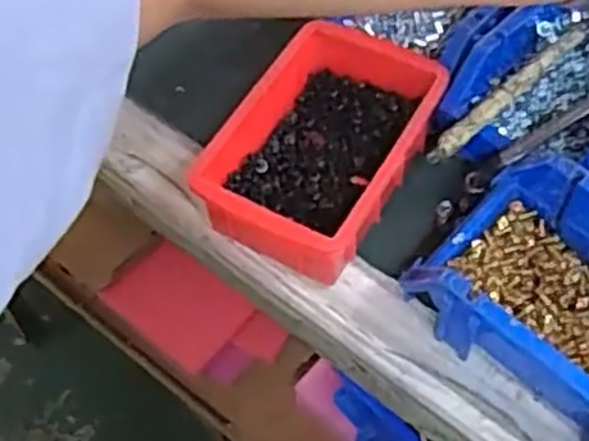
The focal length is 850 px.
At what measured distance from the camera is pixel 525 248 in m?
0.473

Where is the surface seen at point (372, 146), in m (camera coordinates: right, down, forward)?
(0.048, -0.046, 0.524)

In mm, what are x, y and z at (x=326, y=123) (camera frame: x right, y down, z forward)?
(20, -61, 539)

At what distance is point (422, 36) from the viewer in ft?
1.827

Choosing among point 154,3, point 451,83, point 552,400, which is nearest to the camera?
point 154,3

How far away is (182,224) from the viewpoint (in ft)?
1.688

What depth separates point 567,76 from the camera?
0.536 metres

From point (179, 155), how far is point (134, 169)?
3.1cm

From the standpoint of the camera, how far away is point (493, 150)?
19.78 inches

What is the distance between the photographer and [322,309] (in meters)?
0.479

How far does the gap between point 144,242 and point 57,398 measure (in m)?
0.460

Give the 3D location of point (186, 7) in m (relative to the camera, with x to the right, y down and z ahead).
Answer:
(-0.044, -0.088, 0.351)

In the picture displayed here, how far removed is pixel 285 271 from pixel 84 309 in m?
0.464

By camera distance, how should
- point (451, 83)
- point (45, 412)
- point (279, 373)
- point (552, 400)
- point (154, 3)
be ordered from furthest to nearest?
point (45, 412) → point (279, 373) → point (451, 83) → point (552, 400) → point (154, 3)

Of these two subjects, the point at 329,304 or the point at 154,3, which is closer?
the point at 154,3

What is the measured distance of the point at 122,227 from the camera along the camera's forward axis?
0.940m

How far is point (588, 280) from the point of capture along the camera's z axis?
0.466 m

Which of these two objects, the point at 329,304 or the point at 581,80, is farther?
the point at 581,80

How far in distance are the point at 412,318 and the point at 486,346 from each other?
4.4cm

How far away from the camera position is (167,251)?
900 mm

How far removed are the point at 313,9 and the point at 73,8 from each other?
0.135 meters

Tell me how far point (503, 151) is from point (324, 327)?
0.148 m

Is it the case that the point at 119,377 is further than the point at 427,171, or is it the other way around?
the point at 119,377
